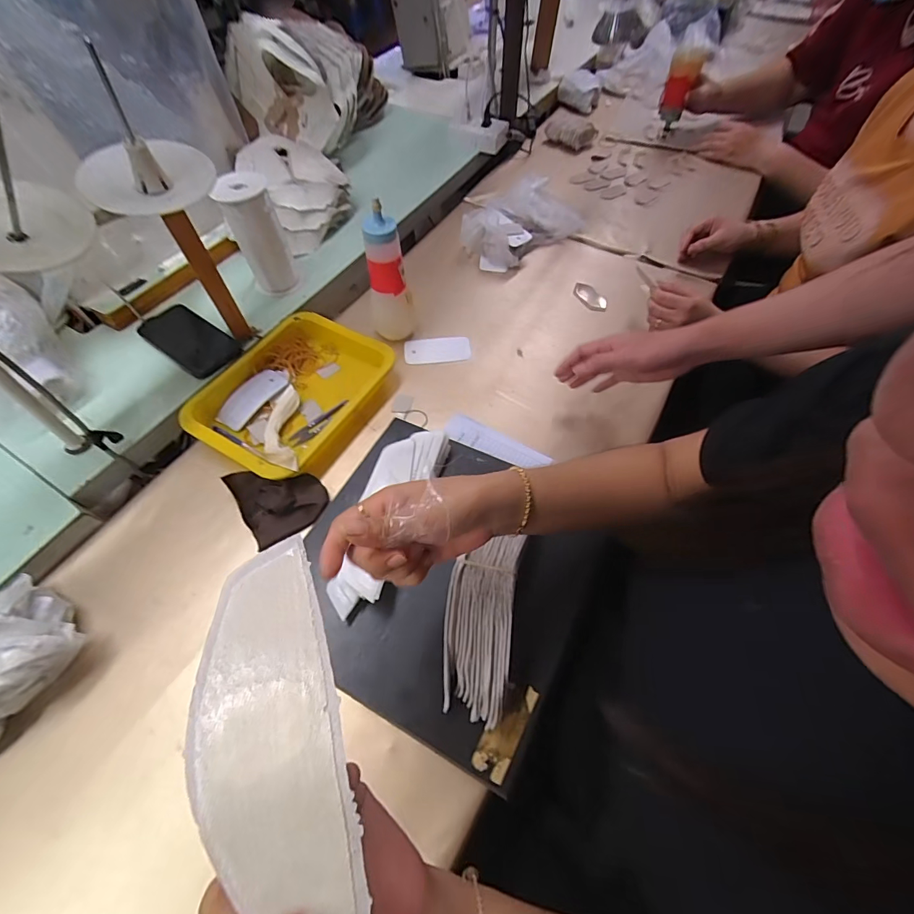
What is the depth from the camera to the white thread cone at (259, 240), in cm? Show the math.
Edge pixels: (229, 172), (291, 289)
True span across the line of sight ≈ 20.3 cm
Apparent span = sqrt((291 - 229)^2 + (289 - 172)^2) = 132 px
Focal length ≈ 430 px
Depth = focal length * true span / apparent span = 430 * 20.3 / 132 = 66.1 cm
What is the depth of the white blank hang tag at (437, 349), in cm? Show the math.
Edge pixels: (403, 353), (471, 348)
True span across the line of sight ≈ 10.8 cm
Apparent span = sqrt((471 - 403)^2 + (353 - 348)^2) = 68 px
Depth = focal length * true span / apparent span = 430 * 10.8 / 68 = 68.3 cm
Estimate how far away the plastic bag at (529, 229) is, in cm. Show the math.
Edge pixels: (468, 252), (560, 200)
True span across the line of sight ≈ 20.1 cm
Apparent span = sqrt((560 - 468)^2 + (252 - 200)^2) = 106 px
Depth = focal length * true span / apparent span = 430 * 20.1 / 106 = 81.5 cm
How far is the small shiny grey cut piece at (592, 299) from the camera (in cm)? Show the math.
Edge pixels: (575, 284), (605, 311)
True span across the line of sight ≈ 7.0 cm
Apparent span = sqrt((605 - 575)^2 + (311 - 284)^2) = 40 px
Depth = focal length * true span / apparent span = 430 * 7.0 / 40 = 75.2 cm
